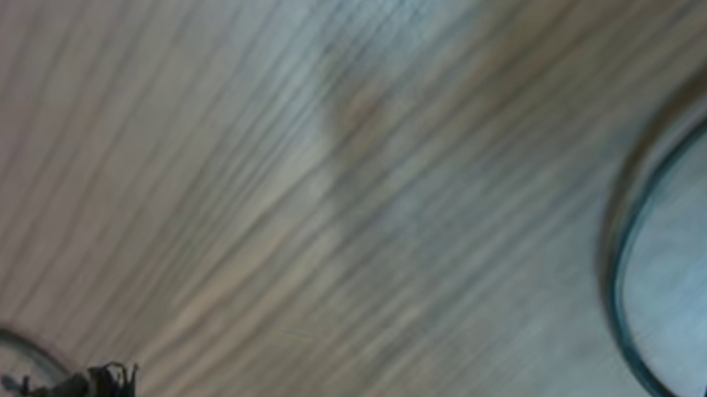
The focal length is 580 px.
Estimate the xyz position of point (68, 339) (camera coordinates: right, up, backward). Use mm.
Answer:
(-116, -58, -252)

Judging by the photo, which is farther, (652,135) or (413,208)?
(413,208)

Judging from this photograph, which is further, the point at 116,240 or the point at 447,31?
the point at 116,240

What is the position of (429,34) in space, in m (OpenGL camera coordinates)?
(0.024, 0.051, -0.177)

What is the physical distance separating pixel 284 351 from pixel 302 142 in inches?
3.42

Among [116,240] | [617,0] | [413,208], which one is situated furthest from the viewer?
[116,240]

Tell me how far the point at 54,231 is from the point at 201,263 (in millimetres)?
58

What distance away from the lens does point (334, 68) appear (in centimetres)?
18.8

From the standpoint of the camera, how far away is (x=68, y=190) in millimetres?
225

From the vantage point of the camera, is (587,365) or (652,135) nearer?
(652,135)

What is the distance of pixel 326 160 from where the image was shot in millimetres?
200

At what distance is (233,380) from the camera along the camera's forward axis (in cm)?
24.3

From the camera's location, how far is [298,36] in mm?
186

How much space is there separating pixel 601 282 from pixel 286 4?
0.466ft

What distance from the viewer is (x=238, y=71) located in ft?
0.639

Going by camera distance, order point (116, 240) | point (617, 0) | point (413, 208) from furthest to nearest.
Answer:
point (116, 240)
point (413, 208)
point (617, 0)

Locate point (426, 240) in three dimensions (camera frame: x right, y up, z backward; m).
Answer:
(0.026, -0.015, -0.203)

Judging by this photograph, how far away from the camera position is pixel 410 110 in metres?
0.187

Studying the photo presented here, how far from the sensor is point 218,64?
0.195 metres

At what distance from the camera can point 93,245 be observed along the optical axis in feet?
0.762

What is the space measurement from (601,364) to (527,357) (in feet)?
0.091

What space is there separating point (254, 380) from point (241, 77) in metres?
0.123

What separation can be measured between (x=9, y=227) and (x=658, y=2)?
0.244 meters
